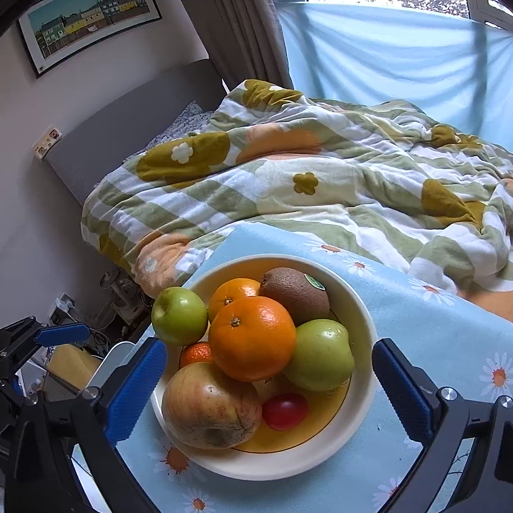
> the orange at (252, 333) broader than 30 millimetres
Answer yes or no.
Yes
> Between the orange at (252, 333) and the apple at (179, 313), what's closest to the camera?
The nearer one is the orange.
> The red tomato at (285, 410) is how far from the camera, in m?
Looks like 0.159 metres.
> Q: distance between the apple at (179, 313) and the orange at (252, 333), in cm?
Roughly 7.8 centimetres in a straight line.
